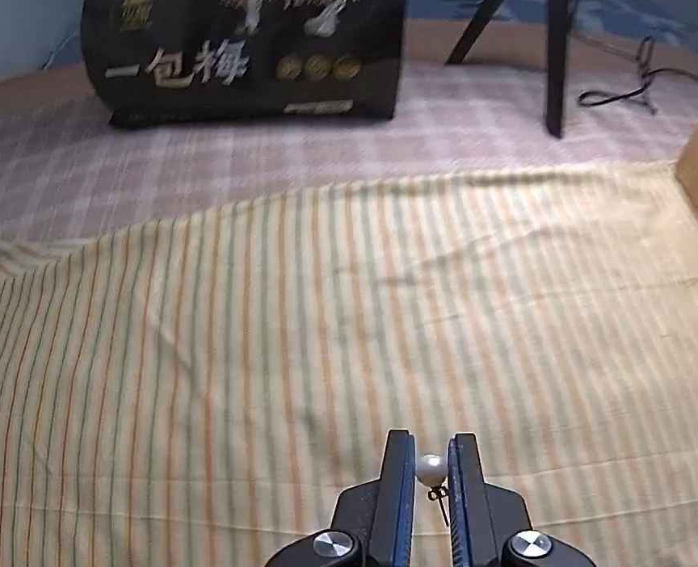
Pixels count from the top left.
Looking at this photo, what's the depth of the point at (164, 216)? Use a full sentence.
=> The point at (164, 216) has a depth from the camera of 11.3 in.
Which object, the point at (308, 552) or the point at (320, 488), has more distance to the camera? Use a full sentence.
=> Between the point at (308, 552) and the point at (320, 488), the greater distance from the camera belongs to the point at (320, 488).
Which is nearer to the camera, would you say: the point at (162, 329) or the point at (216, 41)? Use a full sentence.
=> Between the point at (162, 329) and the point at (216, 41), the one more in the foreground is the point at (162, 329).
